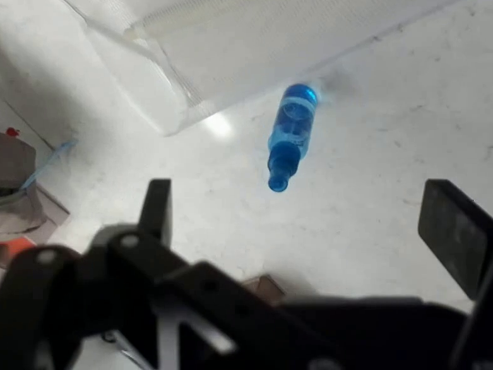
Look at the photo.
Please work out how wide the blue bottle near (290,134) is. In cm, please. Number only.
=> 3.1
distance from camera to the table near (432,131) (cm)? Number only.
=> 40.5
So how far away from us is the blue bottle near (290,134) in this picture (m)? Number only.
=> 0.352
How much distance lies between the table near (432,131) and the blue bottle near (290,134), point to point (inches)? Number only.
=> 5.7
